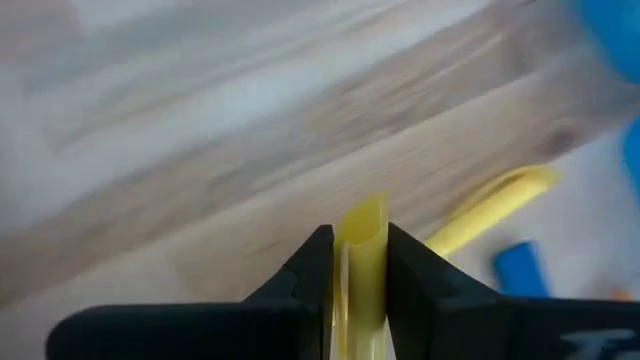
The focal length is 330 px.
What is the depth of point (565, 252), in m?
0.160
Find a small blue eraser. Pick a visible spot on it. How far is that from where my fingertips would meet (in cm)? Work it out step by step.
Where the fingertips would meet: pixel (353, 240), depth ≈ 11.0 cm
Small blue eraser: pixel (516, 265), depth ≈ 15.4 cm
Ahead = object depth − fingertip depth = 15.4 − 11.0 = 4.4 cm
Right of the fingertips ≈ 8.2 cm
Down from the fingertips ≈ 2.0 cm
Total distance = √(ahead² + right² + down²) = √(4.4² + 8.2² + 2.0²) = 9.5 cm
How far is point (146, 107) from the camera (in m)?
0.134
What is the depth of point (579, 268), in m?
0.161
